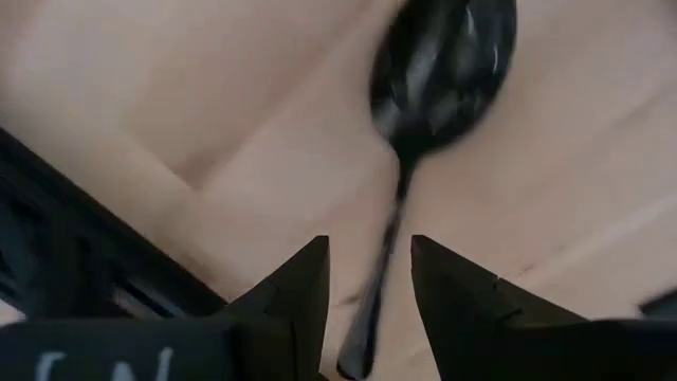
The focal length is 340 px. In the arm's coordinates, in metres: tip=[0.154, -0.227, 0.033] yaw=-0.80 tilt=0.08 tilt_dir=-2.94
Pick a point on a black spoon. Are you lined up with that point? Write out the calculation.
Black spoon: at (442, 58)
Going straight down, the gripper lands at: (368, 195)
Error right in the image ≈ 0.025 m
Error up in the image ≈ 0.057 m
Image right, in the arm's axes = (cos(yaw), sin(yaw)) = (cos(-0.80), sin(-0.80)) = (0.697, -0.717)
Image up, in the arm's axes = (-sin(yaw), cos(yaw)) = (0.717, 0.697)
Move = error right · image right + error up · image up = 0.025 · (0.697, -0.717) + 0.057 · (0.717, 0.697) = (0.058, 0.022) m
Target = tip + move = (0.154, -0.227) + (0.058, 0.022) = (0.212, -0.205) m
Length of the move = √(0.058² + 0.022²) = 0.062 m
Lined up (within 0.02 m)? 0.062 ≥ 0.02, so no
